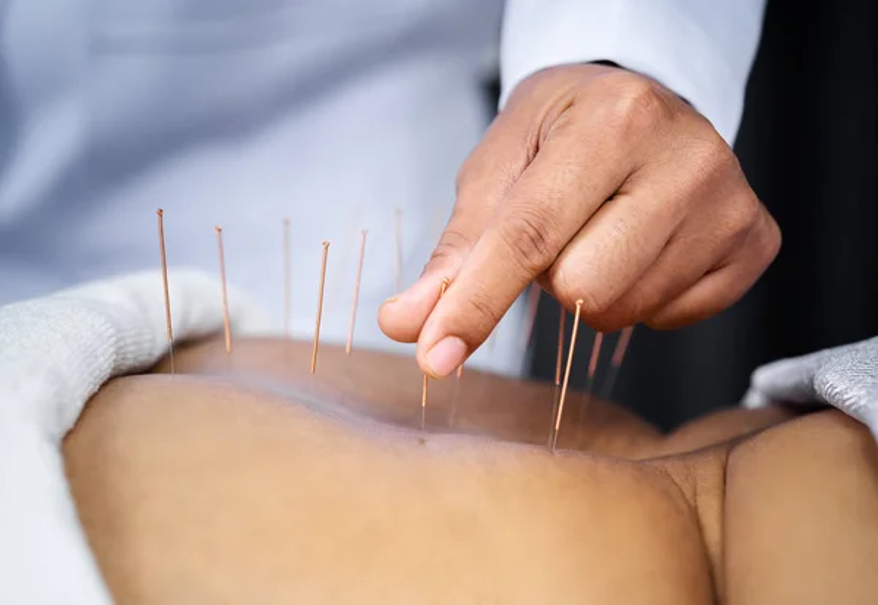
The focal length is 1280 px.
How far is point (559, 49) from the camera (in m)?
0.450
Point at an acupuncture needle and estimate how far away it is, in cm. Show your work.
Pixel: (166, 286)
Opposite edges: (158, 208), (173, 372)
Span in pixels = √((173 - 158)² + (372 - 208)²) = 165 px
True span ≈ 4.7 cm
Distance = focal length · true span / span in pixels = 1280 · 4.7 / 165 = 36.5 cm
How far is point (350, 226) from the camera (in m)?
0.535
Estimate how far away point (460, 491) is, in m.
0.298
